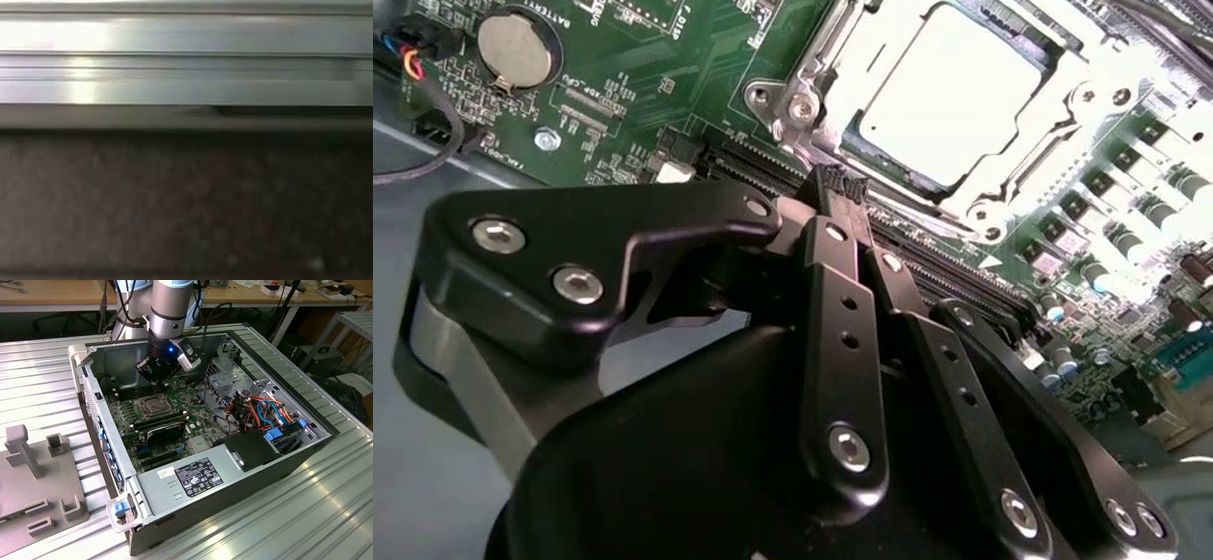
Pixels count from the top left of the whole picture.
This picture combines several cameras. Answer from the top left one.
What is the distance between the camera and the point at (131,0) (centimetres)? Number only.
20.4
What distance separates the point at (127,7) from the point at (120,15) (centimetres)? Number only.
0.4
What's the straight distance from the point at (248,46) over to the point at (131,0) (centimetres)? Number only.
4.8
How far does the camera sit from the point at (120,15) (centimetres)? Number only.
20.5
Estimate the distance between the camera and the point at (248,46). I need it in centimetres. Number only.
18.9
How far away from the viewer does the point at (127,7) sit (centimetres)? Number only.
20.4
